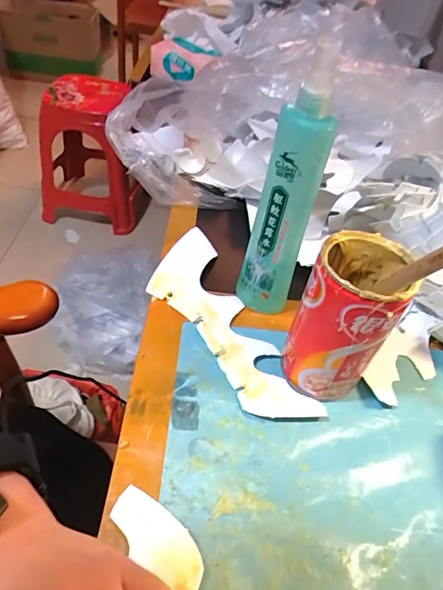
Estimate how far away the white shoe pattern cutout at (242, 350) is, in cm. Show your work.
Edges: (189, 229), (323, 417)
Actual size ≈ 20.2 cm
Size in pixels = √((323 - 189)² + (417 - 229)²) = 231 px
Focal length ≈ 430 px
Distance from the camera = focal length × actual size / size in pixels = 430 × 20.2 / 231 = 37.6 cm
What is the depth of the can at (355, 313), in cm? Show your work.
Edges: (384, 238), (310, 396)
Actual size ≈ 12.8 cm
Size in pixels = √((384 - 310)² + (396 - 238)²) = 174 px
Distance from the camera = focal length × actual size / size in pixels = 430 × 12.8 / 174 = 31.6 cm
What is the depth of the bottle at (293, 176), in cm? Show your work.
Edges: (329, 41), (260, 312)
Actual size ≈ 21.6 cm
Size in pixels = √((329 - 260)² + (312 - 41)²) = 280 px
Distance from the camera = focal length × actual size / size in pixels = 430 × 21.6 / 280 = 33.2 cm
